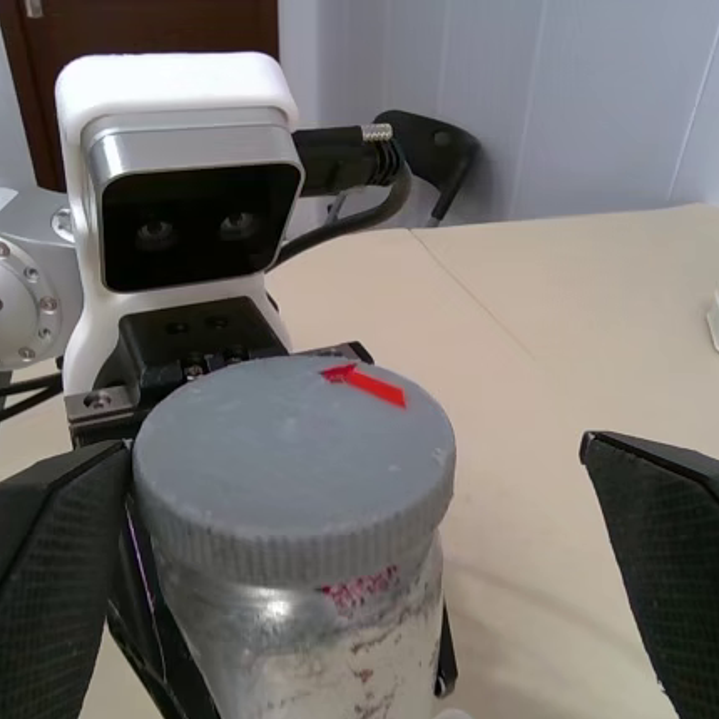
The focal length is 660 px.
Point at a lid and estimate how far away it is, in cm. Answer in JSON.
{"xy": [293, 458], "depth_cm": 9.4}
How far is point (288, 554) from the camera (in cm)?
8.1
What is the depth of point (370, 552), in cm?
8.5
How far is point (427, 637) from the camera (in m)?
0.10
